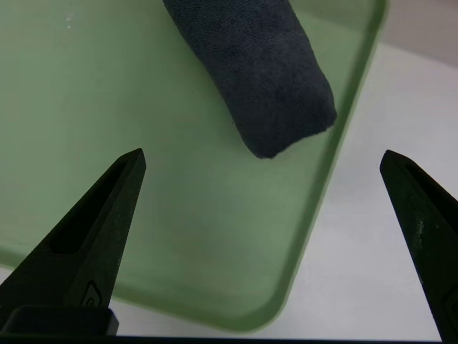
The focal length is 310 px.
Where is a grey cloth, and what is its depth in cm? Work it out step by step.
Pixel: (244, 35)
Edges: (214, 82), (303, 30)
Size in the image = sqrt((303 - 214)**2 + (82 - 30)**2) = 103 px
True size ~ 5.8 cm
Distance = focal length * true size / size in the image = 310 * 5.8 / 103 = 17.5 cm
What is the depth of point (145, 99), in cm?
21.4
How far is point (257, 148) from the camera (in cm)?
18.8
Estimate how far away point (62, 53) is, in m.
0.210
